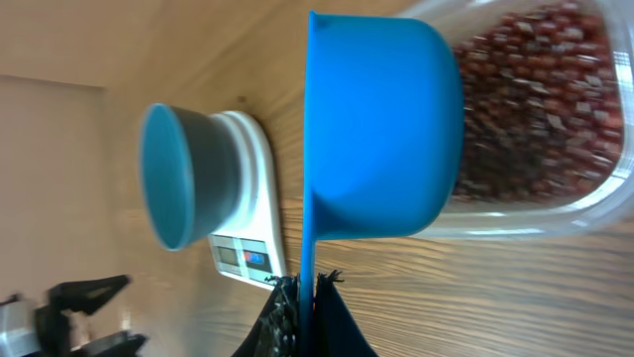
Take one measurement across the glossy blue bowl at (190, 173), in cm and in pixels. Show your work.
Physical size ≈ 13.9 cm
Edges: (189, 110), (189, 244)
Size in the image = 244 − 110 = 134 px
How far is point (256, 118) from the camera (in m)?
0.398
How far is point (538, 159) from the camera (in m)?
0.155
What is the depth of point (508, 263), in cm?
20.5
